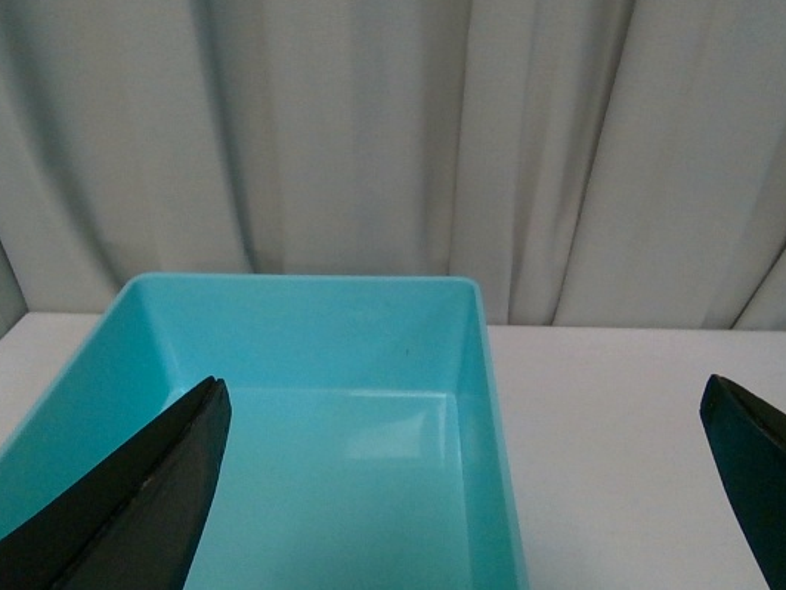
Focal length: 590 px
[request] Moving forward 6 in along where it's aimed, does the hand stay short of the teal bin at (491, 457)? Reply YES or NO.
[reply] NO
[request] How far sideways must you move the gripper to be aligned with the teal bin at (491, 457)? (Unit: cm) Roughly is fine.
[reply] 3 cm right to line up with the teal bin at (491, 457).
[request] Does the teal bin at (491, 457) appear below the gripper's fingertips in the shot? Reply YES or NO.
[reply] YES.
